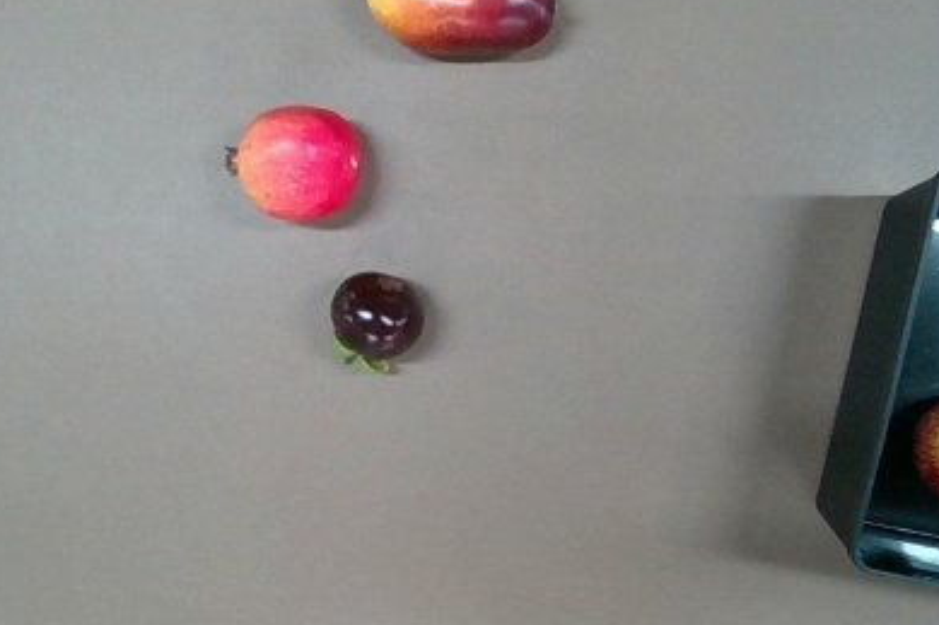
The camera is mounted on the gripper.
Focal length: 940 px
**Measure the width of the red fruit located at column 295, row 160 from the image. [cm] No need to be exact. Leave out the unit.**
8

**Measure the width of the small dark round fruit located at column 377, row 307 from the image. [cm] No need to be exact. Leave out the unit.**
6

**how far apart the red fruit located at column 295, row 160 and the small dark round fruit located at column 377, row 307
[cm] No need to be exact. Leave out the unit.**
10

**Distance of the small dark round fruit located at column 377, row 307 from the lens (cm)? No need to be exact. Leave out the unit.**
60

